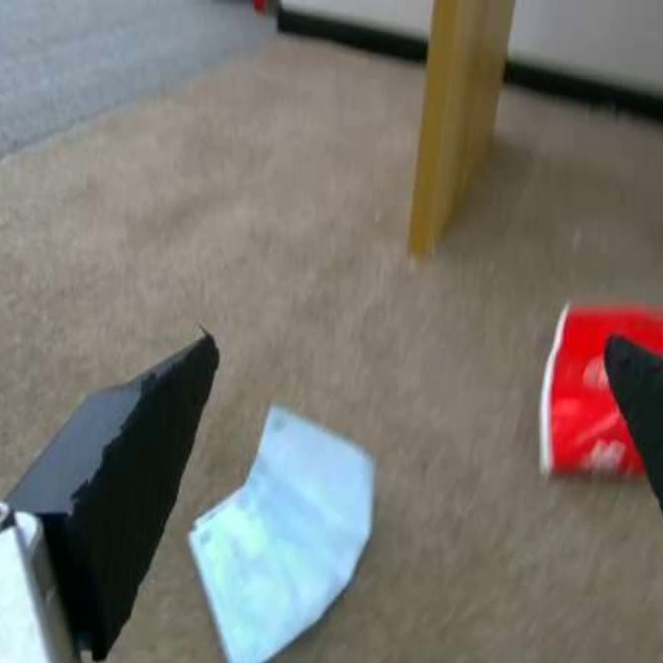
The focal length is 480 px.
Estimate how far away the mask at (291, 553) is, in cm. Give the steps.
Real size: about 8.9 cm
Edges: (217, 505), (344, 588)
Size in the image = sqrt((344 - 217)^2 + (588 - 505)^2) = 152 px
Depth = focal length * real size / size in the image = 480 * 8.9 / 152 = 28.1 cm
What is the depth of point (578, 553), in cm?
32.3
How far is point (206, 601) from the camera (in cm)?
28.0
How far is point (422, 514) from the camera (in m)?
0.331
